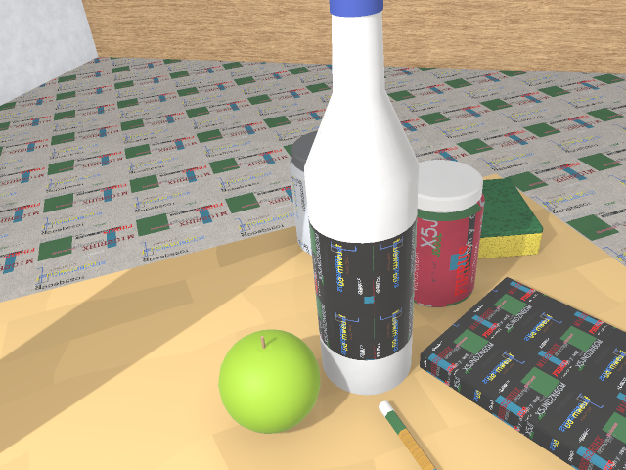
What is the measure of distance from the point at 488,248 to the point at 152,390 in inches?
13.78

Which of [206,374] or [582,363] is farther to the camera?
[206,374]

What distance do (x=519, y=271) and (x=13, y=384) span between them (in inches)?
19.00

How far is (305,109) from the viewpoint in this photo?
2.699 meters

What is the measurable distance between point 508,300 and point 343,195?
23.6cm

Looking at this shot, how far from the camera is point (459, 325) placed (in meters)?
0.470

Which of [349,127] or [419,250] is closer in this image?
[349,127]

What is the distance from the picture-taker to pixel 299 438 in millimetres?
411

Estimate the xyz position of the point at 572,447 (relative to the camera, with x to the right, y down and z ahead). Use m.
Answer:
(0.175, 0.144, 0.369)

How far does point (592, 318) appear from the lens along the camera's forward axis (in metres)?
0.465

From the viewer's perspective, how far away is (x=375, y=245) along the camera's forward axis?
354 mm

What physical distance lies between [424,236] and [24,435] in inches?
14.18

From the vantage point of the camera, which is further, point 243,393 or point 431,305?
point 431,305

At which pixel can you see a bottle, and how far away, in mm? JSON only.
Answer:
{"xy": [362, 213], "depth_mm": 340}

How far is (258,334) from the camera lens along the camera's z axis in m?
0.408

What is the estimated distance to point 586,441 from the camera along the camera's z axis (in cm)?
37.3

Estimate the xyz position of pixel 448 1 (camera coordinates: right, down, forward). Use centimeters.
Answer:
(70.3, -121.1, 284.0)

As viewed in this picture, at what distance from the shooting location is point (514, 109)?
8.233ft
